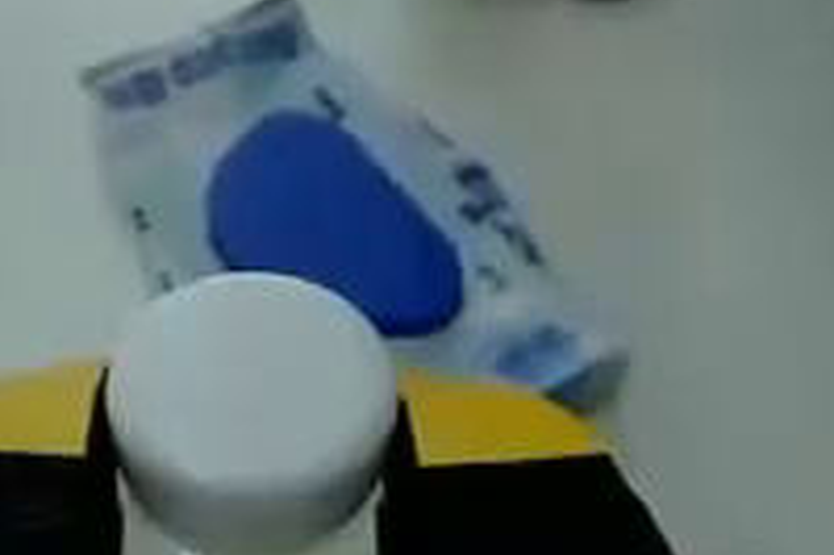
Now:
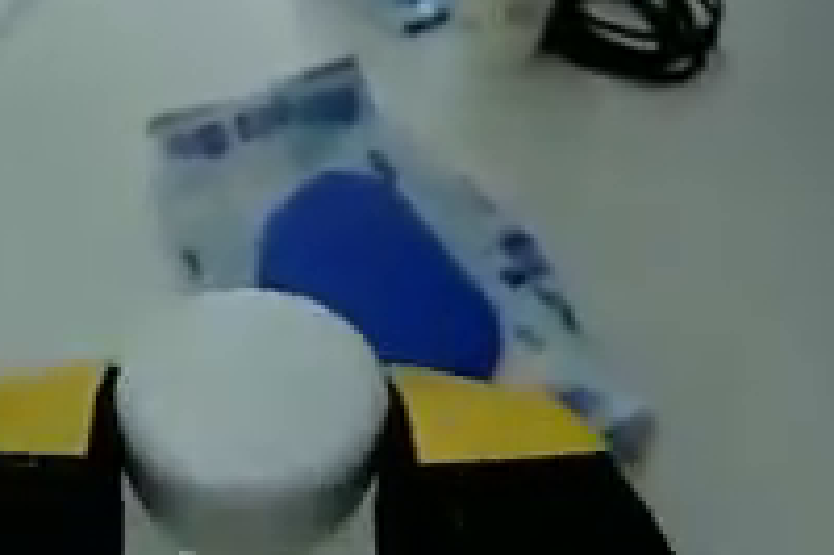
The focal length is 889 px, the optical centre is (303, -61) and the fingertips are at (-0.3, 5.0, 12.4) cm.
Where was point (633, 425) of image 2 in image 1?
[605, 365]
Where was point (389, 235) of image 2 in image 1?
[341, 176]
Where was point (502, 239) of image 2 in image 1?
[457, 173]
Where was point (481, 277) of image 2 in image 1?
[439, 215]
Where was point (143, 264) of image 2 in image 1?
[88, 225]
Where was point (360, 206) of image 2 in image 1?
[309, 147]
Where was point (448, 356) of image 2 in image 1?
[411, 305]
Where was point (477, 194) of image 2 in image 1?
[429, 127]
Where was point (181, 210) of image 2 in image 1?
[123, 165]
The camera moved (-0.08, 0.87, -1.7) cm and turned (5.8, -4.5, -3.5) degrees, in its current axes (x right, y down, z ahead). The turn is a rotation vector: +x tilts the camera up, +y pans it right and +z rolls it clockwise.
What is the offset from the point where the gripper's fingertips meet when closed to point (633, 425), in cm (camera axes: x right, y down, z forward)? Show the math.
Match in image 1: (605, 365)
Lens distortion: too large to triangulate
Depth ~ 26.8 cm
Right of the camera ~ 11.9 cm
Down from the camera ~ 17.4 cm
From the fingertips = (right, down, depth) - fingertips = (11.9, 17.4, 26.8) - (-0.3, 5.0, 12.4) = (12.2, 12.4, 14.4) cm
Would closing now pinch that exact spot? no
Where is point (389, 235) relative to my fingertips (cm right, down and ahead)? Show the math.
Match in image 1: (341, 176)
Lens distortion: too large to triangulate
Depth ~ 34.8 cm
Right of the camera ~ 3.5 cm
Down from the camera ~ 12.1 cm
From the fingertips = (right, down, depth) - fingertips = (3.5, 12.1, 34.8) - (-0.3, 5.0, 12.4) = (3.8, 7.1, 22.4) cm
Would closing now pinch that exact spot? no
